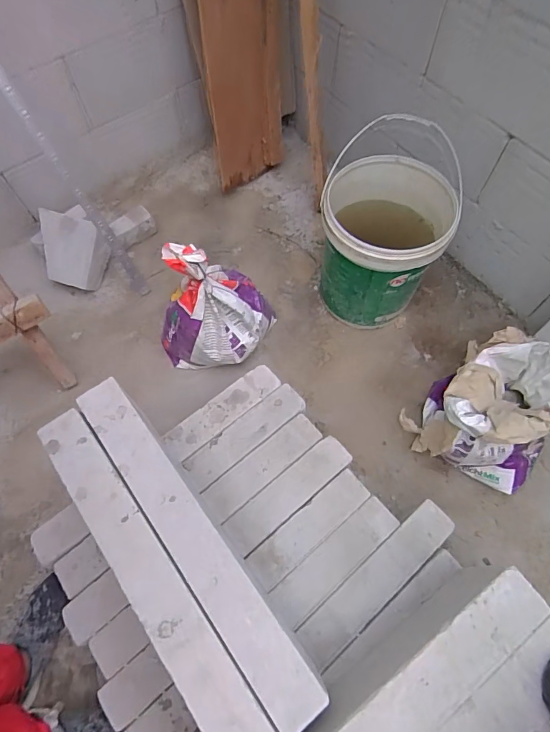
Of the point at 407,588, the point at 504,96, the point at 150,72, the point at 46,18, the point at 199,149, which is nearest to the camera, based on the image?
the point at 407,588

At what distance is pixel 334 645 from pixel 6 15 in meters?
1.459

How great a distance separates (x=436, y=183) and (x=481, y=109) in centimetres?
17.0

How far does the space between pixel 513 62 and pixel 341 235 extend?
46.7 cm

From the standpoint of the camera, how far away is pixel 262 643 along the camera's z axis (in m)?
0.573

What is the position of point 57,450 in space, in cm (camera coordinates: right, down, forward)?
(-36.1, 14.0, 70.2)

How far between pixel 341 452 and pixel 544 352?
533 millimetres

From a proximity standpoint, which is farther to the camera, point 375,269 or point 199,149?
point 199,149

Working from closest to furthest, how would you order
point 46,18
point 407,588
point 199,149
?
point 407,588, point 46,18, point 199,149

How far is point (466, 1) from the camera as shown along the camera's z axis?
83.2 cm

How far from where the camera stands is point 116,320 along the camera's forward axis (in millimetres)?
1249

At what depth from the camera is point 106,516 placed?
652 millimetres

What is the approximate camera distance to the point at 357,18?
3.375 ft

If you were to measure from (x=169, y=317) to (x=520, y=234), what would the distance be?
0.896 m

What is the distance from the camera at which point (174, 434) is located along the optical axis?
905 mm

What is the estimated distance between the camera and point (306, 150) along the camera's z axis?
1.493 metres

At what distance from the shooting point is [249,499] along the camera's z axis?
0.851m

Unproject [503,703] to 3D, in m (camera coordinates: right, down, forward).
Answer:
(0.293, 0.432, 0.542)

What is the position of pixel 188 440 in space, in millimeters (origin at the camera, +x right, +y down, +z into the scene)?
(-183, 159, 901)

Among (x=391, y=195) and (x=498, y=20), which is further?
(x=391, y=195)

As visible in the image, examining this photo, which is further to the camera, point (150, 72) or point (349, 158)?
point (150, 72)

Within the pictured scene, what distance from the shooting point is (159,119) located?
4.446 feet

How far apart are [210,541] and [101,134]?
1.247 meters
